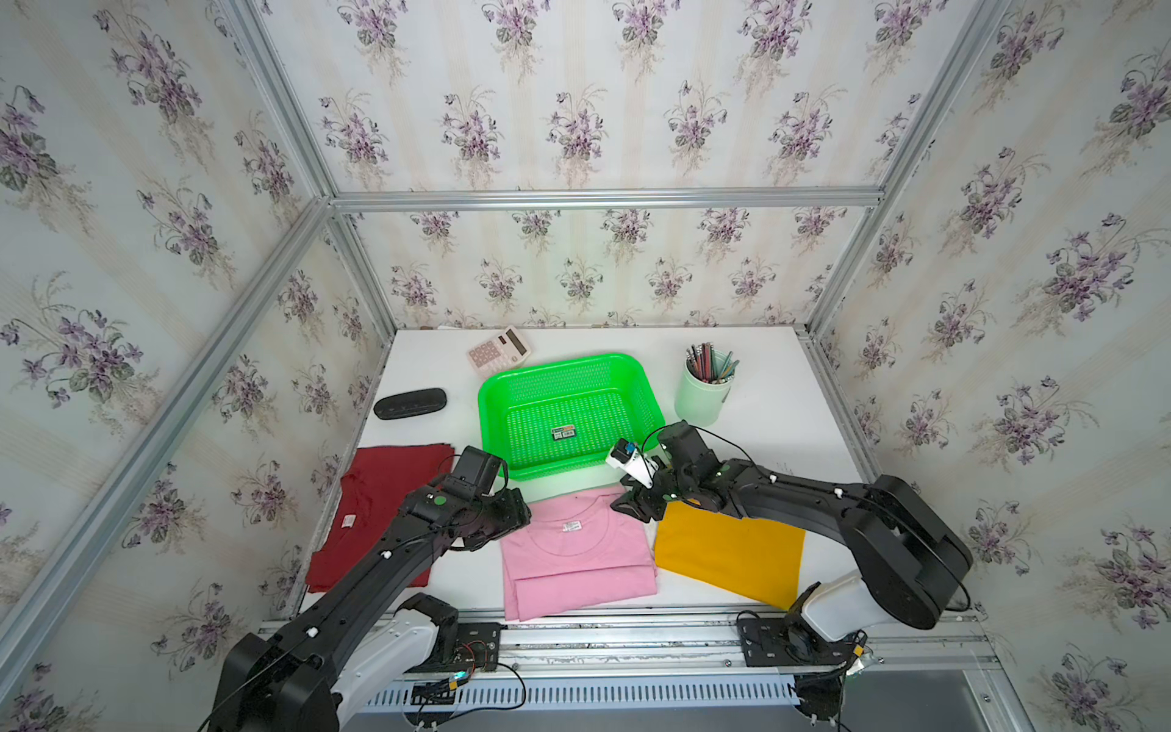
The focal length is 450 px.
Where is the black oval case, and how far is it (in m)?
(413, 402), 1.037 m
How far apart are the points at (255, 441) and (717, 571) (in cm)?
85.6
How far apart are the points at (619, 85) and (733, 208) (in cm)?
37.5
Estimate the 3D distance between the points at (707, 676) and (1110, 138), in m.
0.96
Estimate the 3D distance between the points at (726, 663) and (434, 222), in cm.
105.9
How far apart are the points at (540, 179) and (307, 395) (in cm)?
67.0
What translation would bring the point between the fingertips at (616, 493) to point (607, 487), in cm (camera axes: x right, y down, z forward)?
-1.3, 0.5, 6.8
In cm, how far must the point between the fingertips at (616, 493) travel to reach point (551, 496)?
14.4
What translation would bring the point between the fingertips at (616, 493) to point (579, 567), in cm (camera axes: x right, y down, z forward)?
-7.0, 12.5, -3.8
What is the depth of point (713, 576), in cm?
83.5
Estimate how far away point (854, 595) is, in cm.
53.6
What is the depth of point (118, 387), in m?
0.55
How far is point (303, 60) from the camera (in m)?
0.79
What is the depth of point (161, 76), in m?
0.61
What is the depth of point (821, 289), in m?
1.18
